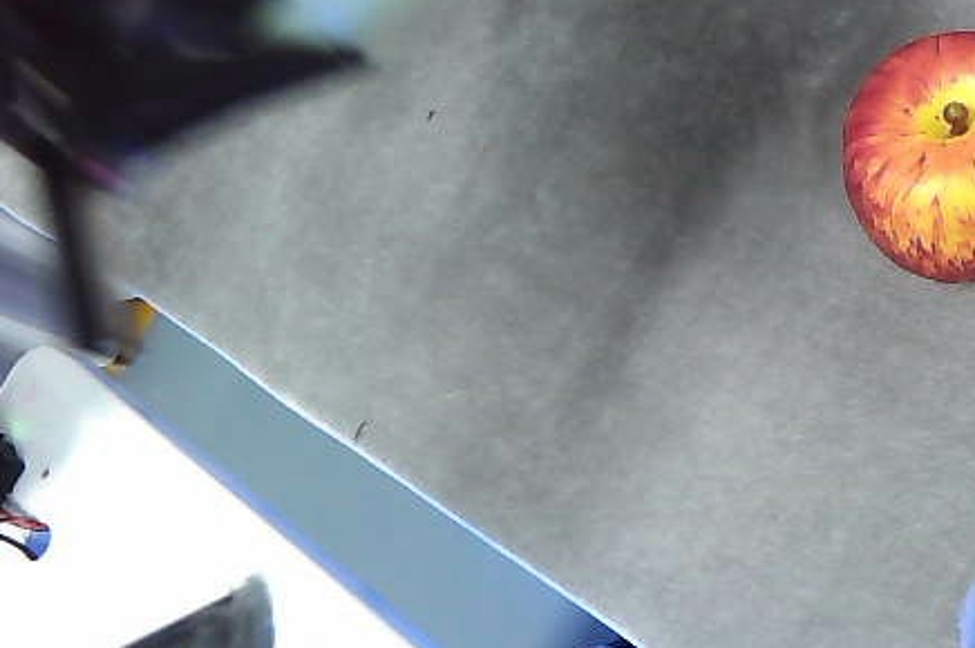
Question: How much lateral travel brings the tool tip in line with the apple @ 958,146? Tell me briefly.
Answer: 9.8 cm right, roughly.

Question: In the gripper's camera frame: up or down to point at the apple @ 958,146? Tell me briefly.
Answer: Shift up.

Question: how far ahead along the gripper direction is the apple @ 958,146
Tell me briefly.
Answer: 19.1 cm or so.

